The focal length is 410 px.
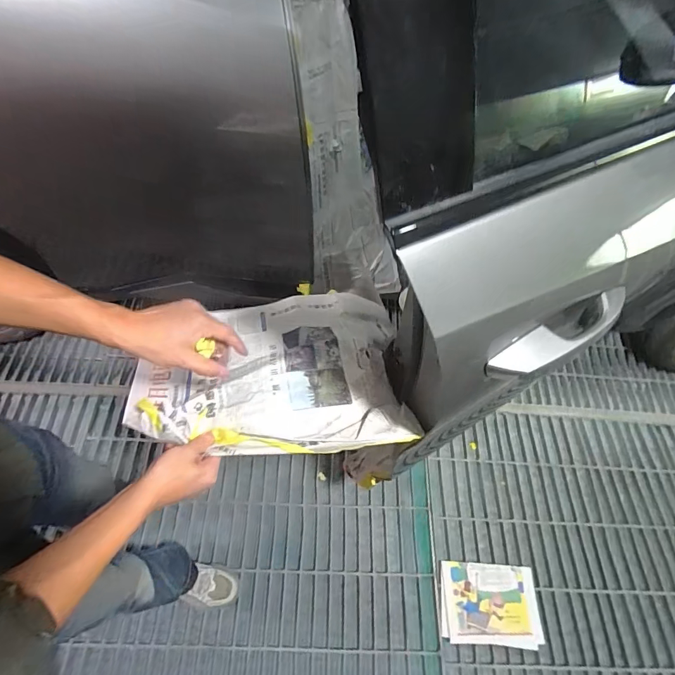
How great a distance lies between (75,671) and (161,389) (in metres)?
0.984

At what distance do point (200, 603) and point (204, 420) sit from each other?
2.767 ft

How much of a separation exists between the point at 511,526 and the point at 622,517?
1.225ft

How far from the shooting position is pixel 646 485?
4.536ft

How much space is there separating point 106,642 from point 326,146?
1.393 metres

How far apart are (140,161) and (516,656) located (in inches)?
62.94

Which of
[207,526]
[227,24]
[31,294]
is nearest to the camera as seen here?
[31,294]

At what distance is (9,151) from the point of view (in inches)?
34.15

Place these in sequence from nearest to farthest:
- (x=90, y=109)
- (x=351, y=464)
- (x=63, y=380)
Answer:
(x=90, y=109) < (x=351, y=464) < (x=63, y=380)

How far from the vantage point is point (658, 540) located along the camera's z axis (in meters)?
1.287

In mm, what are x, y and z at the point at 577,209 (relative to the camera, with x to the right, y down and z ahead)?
(519, -276, 883)

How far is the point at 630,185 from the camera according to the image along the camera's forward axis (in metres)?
0.800

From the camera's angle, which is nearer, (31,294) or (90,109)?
(31,294)

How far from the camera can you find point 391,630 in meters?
1.134

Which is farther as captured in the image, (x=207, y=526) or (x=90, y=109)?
(x=207, y=526)

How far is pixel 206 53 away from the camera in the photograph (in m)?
0.723

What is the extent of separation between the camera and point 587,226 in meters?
0.887

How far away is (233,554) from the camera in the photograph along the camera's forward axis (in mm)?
1215

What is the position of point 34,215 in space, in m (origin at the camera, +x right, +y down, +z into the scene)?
(-0.722, -0.290, 0.972)

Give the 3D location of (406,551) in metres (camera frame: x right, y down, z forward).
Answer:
(0.209, 0.647, 1.232)

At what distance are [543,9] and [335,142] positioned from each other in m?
1.048

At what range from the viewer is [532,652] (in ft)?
3.682

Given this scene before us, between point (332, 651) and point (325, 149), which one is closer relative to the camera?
point (325, 149)
